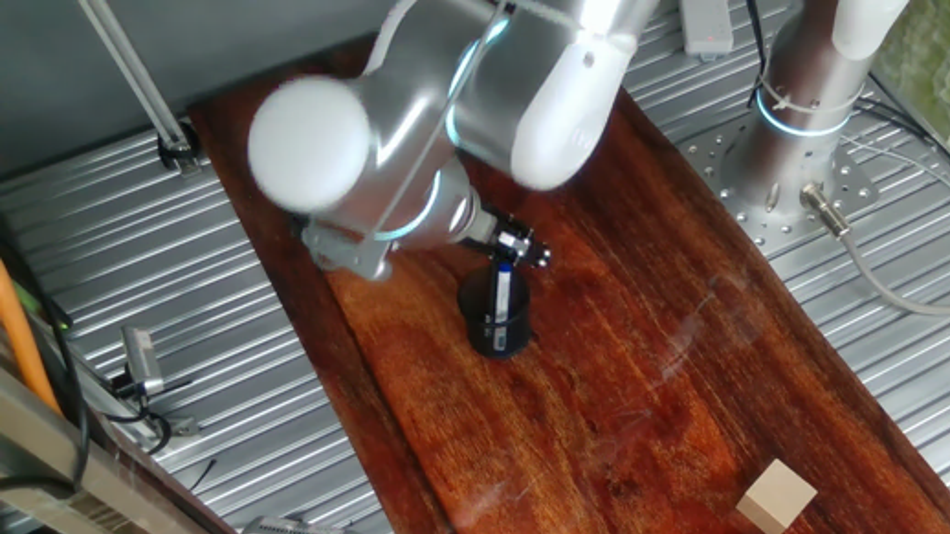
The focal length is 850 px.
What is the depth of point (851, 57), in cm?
96.4
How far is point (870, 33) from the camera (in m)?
0.933
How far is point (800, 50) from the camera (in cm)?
98.2
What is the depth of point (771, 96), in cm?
106.5
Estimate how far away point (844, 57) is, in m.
0.962
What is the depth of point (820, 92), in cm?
101.3
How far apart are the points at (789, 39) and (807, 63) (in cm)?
3.7
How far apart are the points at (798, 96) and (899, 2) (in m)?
0.156
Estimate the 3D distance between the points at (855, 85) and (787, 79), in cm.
8.1
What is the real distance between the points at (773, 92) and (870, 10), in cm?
18.6
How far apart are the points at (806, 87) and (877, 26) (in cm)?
11.0
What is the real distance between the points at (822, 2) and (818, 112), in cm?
16.1
